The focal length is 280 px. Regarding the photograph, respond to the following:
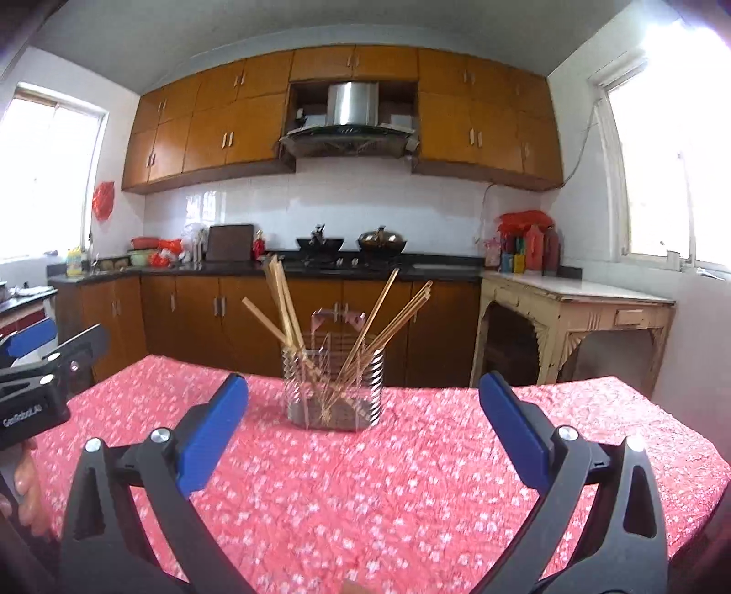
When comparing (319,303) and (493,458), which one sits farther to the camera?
(319,303)

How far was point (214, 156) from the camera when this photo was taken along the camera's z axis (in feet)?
5.08

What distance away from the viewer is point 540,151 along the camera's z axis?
147.3cm

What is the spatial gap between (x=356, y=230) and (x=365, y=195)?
0.872ft

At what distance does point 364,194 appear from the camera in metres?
1.92

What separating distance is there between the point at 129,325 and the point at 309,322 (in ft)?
4.31

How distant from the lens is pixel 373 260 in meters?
1.72

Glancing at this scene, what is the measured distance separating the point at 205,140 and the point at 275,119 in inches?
21.56

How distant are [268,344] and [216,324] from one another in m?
0.36

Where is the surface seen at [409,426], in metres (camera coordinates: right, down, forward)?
(0.069, 0.196, 0.396)

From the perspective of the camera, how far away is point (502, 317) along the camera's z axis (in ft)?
4.62

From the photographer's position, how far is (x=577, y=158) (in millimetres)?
1301

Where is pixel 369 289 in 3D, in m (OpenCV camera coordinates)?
(0.024, -0.045, 1.477)

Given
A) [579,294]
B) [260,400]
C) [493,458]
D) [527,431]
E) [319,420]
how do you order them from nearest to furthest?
[527,431] → [493,458] → [319,420] → [260,400] → [579,294]

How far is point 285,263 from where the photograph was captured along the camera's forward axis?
5.753ft

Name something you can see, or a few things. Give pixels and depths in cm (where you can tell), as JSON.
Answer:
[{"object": "metal wire utensil holder", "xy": [334, 389]}, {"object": "red flowered cloth", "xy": [411, 480], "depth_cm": 28.0}]

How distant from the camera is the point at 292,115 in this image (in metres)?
1.63

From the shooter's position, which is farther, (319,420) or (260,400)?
(260,400)
